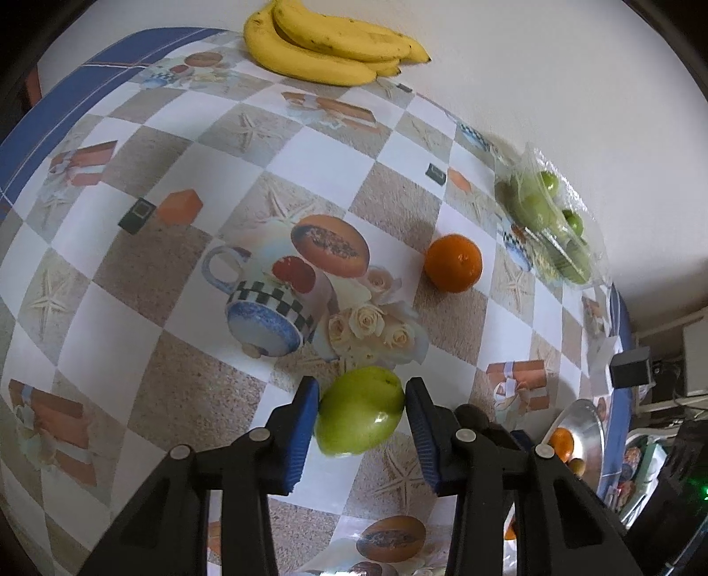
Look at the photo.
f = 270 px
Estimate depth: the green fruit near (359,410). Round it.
Around 0.11 m.

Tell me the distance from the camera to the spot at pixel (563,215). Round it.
Looks like 0.29 m.

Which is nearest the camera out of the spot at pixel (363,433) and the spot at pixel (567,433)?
I'd say the spot at pixel (363,433).

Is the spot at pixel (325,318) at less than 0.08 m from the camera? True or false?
false

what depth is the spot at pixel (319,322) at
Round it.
That's 0.16 m.

